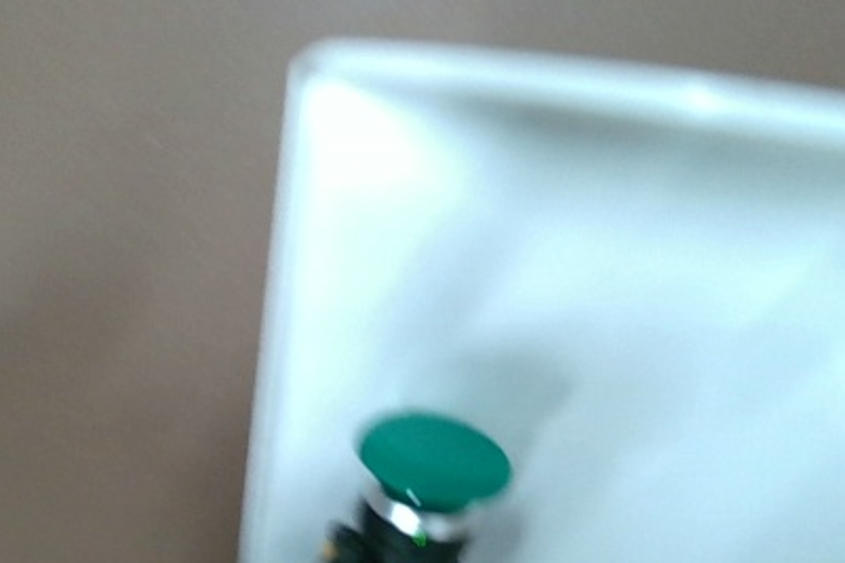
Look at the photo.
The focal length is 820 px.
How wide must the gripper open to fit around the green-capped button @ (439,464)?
About 4 centimeters.
